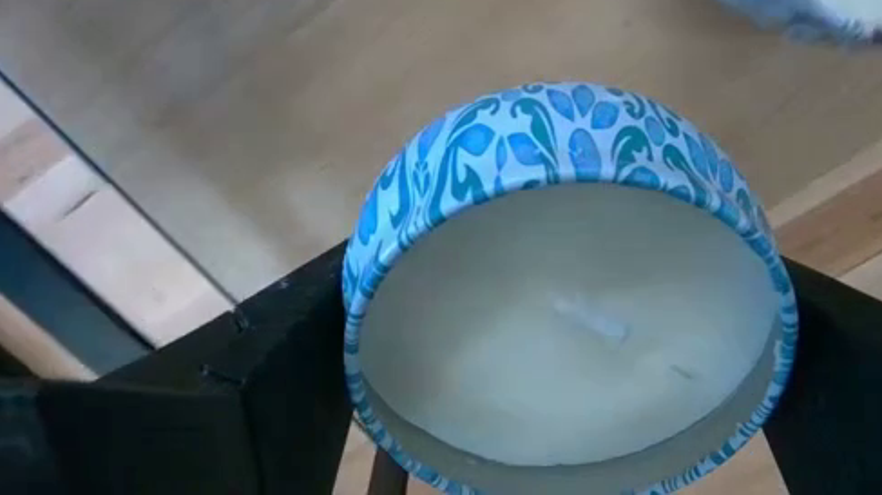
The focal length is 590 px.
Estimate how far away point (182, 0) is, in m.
0.24
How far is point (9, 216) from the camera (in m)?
0.27
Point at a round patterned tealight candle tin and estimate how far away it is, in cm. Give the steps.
Pixel: (571, 329)
Opposite edges: (343, 289), (790, 289)
Apparent span = 790 − 343 = 447 px
Real span ≈ 6.0 cm
Depth = focal length × real span ÷ apparent span = 590 × 6.0 ÷ 447 = 7.9 cm
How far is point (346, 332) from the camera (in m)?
0.08
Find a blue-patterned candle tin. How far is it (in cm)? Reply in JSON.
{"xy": [555, 135], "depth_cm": 6.9}
